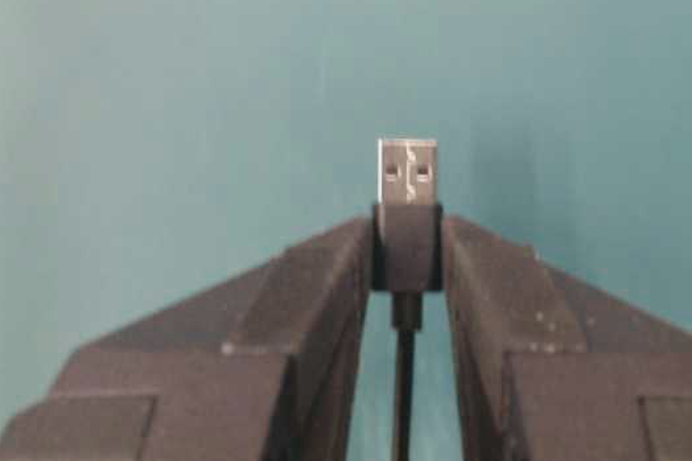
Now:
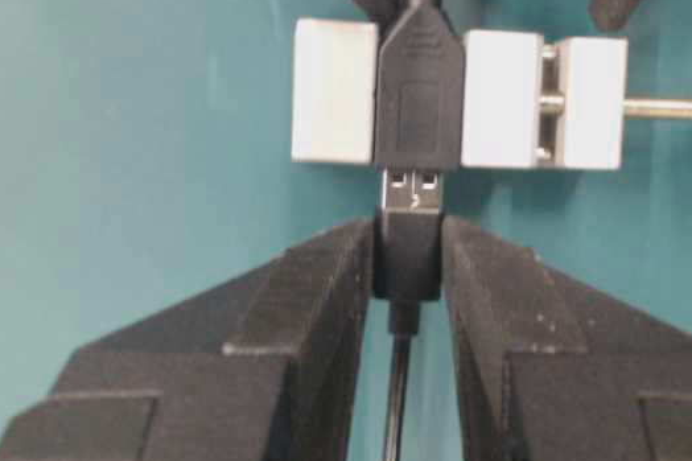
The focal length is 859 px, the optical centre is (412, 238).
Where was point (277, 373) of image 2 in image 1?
on the gripper
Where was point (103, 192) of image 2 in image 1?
out of view
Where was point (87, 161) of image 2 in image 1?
out of view
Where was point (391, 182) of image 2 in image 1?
moved
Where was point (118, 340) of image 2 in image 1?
on the gripper
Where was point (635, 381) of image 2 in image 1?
on the gripper
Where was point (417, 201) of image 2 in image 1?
moved
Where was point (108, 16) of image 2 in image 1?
out of view
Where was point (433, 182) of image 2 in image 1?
moved
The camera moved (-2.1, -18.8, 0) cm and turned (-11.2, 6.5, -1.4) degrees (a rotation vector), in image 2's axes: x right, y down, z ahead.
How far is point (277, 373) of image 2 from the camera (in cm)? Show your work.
In image 1: it moves with the camera, so can't triangulate
Depth by eye ≈ 8.0 cm
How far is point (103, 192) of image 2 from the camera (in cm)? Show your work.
In image 1: out of view, so can't triangulate
Depth by eye ≈ 17.8 cm
